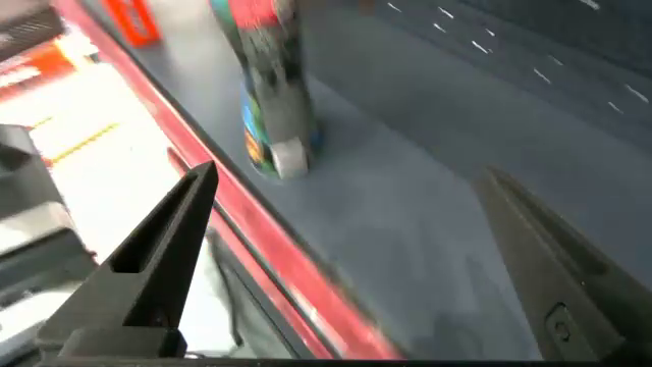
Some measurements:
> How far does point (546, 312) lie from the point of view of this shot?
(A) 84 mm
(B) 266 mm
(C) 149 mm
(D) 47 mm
A
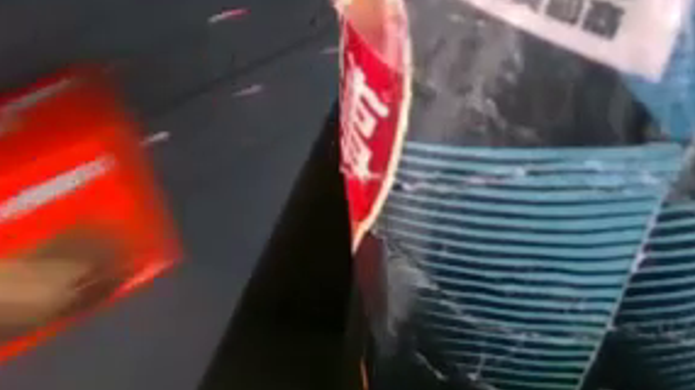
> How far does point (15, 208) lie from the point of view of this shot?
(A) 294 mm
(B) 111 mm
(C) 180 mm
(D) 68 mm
A
